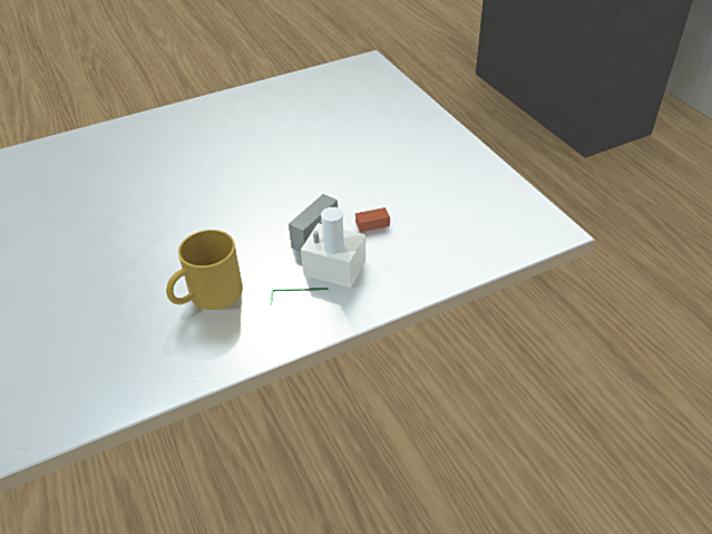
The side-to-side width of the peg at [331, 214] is 3.0 centimetres.
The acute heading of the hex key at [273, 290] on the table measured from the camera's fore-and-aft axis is 89 deg.
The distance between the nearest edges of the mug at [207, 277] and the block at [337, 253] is 9.1 centimetres.
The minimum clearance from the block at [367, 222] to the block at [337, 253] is 5.7 centimetres.
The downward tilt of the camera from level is 44 deg.
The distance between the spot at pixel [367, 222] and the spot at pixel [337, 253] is 12.3 centimetres.
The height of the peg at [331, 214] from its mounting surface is 6.1 centimetres.
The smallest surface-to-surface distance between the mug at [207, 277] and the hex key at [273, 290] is 4.2 centimetres.
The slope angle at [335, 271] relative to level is 90 deg.
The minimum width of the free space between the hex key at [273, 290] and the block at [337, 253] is 1.3 centimetres.
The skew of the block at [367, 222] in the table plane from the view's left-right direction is 15 deg.
